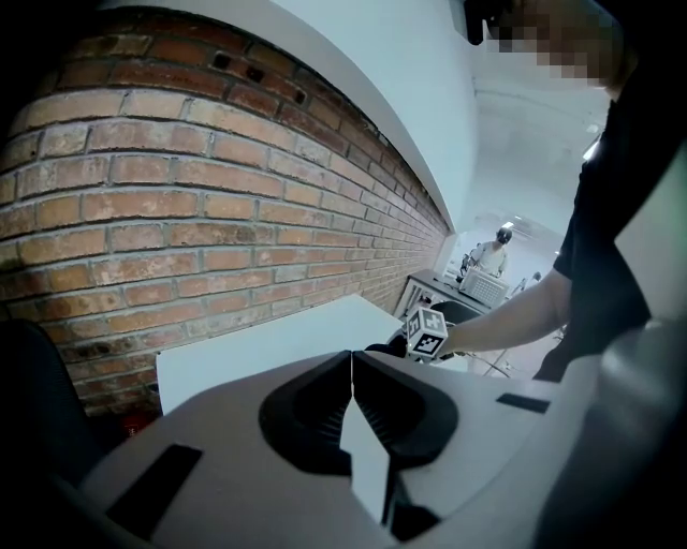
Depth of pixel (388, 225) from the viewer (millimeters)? about 824mm
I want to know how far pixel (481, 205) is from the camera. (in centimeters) about 217.4cm
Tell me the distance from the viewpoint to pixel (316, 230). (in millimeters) about 490mm
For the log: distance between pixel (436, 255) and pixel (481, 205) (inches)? about 49.1in
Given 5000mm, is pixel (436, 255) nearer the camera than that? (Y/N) Y
